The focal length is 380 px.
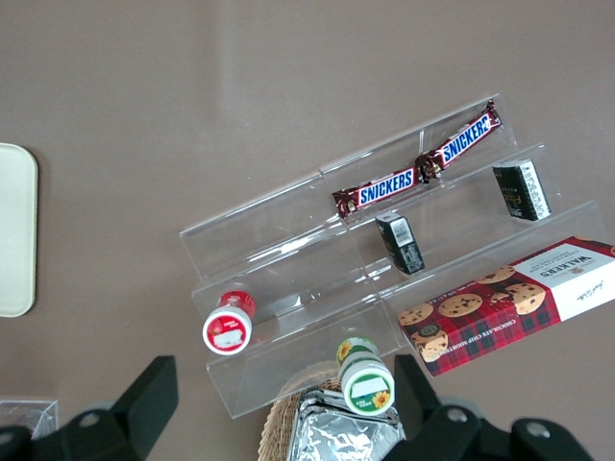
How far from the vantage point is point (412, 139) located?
568mm

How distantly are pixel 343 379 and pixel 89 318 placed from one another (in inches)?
16.76

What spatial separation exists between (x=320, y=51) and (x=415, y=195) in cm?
24.8

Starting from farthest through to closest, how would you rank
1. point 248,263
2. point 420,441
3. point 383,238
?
point 248,263
point 383,238
point 420,441

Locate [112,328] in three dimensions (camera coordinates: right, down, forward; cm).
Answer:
(-30.3, 15.3, 57.9)

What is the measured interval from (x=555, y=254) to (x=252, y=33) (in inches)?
18.63

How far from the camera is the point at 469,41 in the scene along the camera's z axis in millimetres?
554

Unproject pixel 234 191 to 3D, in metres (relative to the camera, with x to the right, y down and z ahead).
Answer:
(-0.115, -0.053, 0.561)

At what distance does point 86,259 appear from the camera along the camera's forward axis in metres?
0.562

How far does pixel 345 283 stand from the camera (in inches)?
23.19

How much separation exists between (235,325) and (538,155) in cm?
46.3

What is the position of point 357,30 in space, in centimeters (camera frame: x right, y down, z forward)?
(6.3, -27.9, 54.1)

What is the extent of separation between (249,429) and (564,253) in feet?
1.701

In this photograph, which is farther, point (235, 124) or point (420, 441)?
point (235, 124)

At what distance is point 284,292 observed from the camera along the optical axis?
59.1cm

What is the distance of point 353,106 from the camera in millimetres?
557

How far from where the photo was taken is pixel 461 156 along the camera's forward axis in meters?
0.540

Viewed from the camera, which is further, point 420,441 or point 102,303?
point 102,303

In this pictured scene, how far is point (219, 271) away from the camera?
57.5cm

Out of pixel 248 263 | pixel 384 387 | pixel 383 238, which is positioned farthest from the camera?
pixel 248 263

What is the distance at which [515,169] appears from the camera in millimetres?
464

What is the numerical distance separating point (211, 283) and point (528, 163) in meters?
0.432

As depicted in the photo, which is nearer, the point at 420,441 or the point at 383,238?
the point at 420,441
